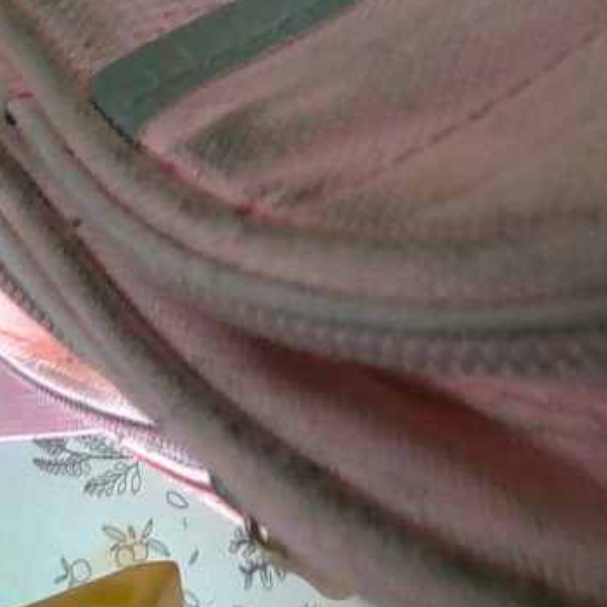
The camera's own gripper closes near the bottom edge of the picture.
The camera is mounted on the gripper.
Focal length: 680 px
- vertical offset of the bag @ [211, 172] from the tool axis in the end effector's frame?
A) up: 0.059 m
B) down: 0.059 m
- A)
- The gripper needs to line up with the bag; what side-to-side move does that take?
- Left: 0.007 m.
